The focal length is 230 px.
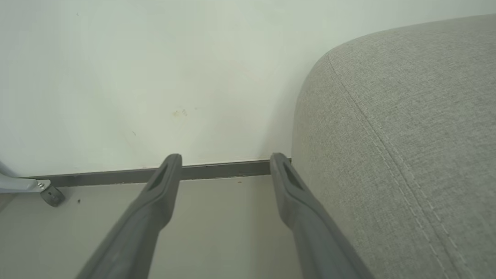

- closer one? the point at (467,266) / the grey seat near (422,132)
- the point at (467,266)
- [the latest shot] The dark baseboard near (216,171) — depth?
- 55.2 centimeters
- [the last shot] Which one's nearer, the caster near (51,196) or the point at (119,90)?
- the point at (119,90)
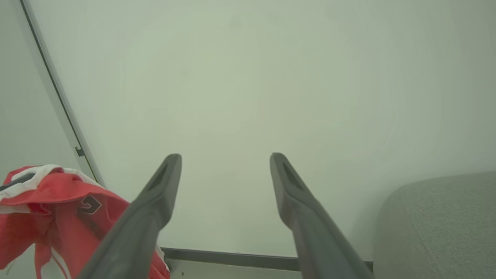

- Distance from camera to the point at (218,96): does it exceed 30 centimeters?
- yep
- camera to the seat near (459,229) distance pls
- 30.6 centimeters
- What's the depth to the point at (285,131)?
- 53.6 centimeters
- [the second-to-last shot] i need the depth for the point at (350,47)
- 26.7 centimeters
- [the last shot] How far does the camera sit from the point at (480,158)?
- 44.7 centimeters
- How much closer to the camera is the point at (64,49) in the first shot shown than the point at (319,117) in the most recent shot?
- 13.6 centimeters
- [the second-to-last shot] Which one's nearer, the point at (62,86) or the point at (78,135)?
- the point at (62,86)
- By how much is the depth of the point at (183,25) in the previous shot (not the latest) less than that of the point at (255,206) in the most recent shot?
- 29.5 centimeters
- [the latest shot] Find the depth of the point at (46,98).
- 62.7 centimeters
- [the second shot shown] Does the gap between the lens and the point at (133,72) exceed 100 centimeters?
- nope
